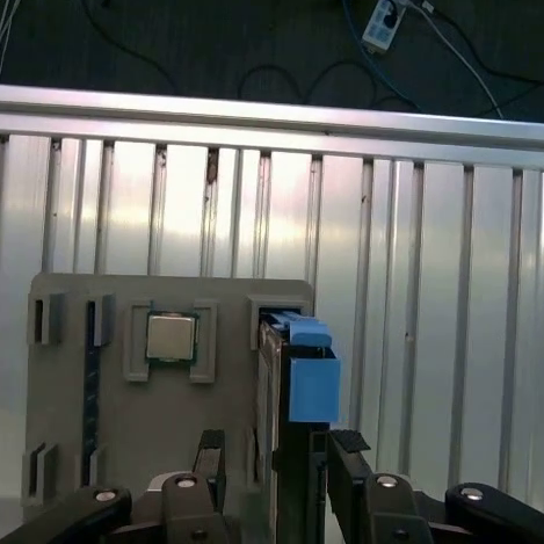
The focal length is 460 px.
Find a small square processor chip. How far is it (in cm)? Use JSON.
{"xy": [169, 338], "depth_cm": 32.6}
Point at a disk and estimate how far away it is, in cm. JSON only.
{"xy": [288, 370], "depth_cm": 19.1}
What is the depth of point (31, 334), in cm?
31.4
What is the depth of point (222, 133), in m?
0.352
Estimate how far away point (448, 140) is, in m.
0.362
